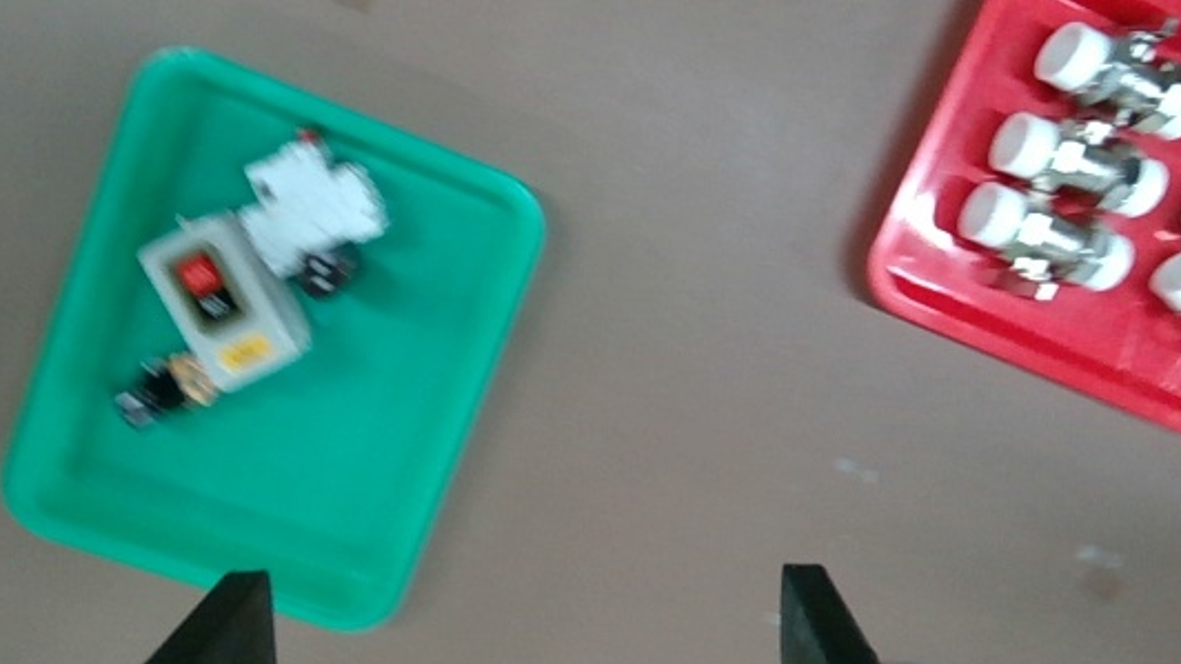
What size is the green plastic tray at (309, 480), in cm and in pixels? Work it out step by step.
True size ≈ 32.7 cm
Edge pixels: (183, 578), (357, 114)
Size in pixels = sqrt((357 - 183)^2 + (578 - 114)^2) = 496 px
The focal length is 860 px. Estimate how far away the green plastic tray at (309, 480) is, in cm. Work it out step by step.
Depth = focal length * true size / size in pixels = 860 * 32.7 / 496 = 56.7 cm
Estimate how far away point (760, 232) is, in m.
0.58
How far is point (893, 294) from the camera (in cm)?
57.5
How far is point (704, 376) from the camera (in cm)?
59.8
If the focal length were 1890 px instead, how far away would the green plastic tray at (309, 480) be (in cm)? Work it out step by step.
Depth = focal length * true size / size in pixels = 1890 * 32.7 / 496 = 124.6 cm
